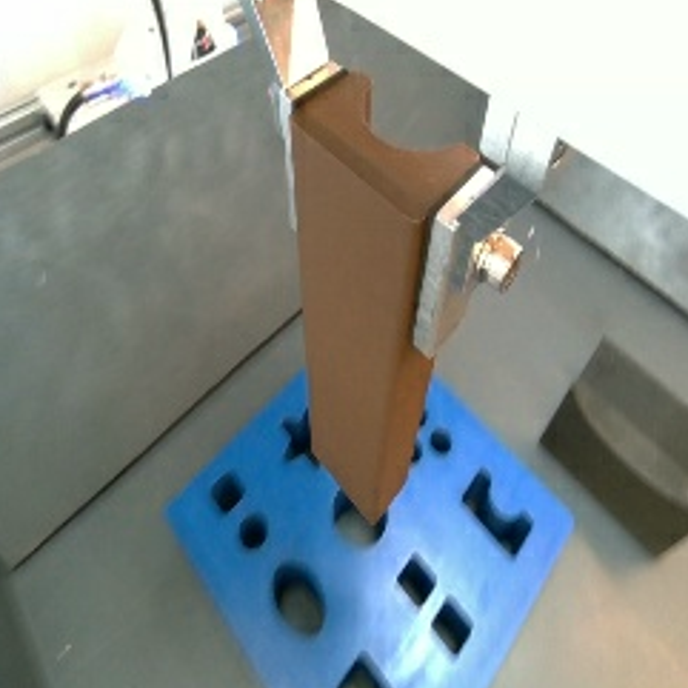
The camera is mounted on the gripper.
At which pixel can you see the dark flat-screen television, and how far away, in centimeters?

I can't find the dark flat-screen television in this picture.

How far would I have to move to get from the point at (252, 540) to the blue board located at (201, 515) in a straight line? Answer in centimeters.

Roughly 4.8 cm

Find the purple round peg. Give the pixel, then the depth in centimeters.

I can't see the purple round peg here.

